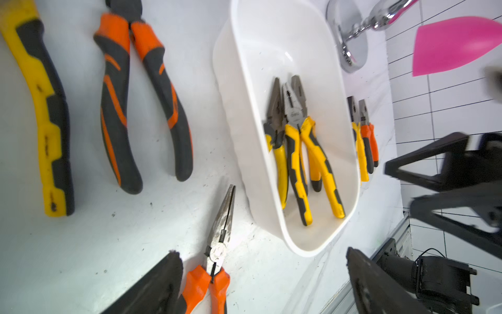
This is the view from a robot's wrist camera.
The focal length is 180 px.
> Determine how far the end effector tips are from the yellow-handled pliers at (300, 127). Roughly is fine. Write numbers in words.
Seventeen centimetres.
